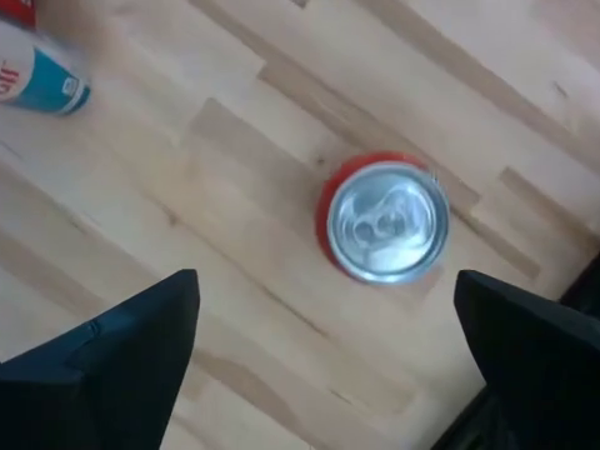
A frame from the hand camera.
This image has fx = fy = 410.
### What's the distance to the spot at <251, 79> from the camera position?
29.1 centimetres

### the depth at the spot at <553, 243>?
29.7 centimetres

### Is the spot at <515, 290> at a shallower depth than the spot at <333, 103>?
yes

### In this picture, how far from the camera is the spot at <85, 163>?
30.5 centimetres

### Work out how far the spot at <293, 259> is from the camera's viewpoint.
30.8 centimetres

### What distance is the spot at <251, 75> from the camera at?
29.1 centimetres

### What distance separates the spot at <251, 79> from the spot at <85, 163>?
14.0 centimetres

### How far are the spot at <333, 103> and the spot at <515, 290> from each other?
22.6 centimetres

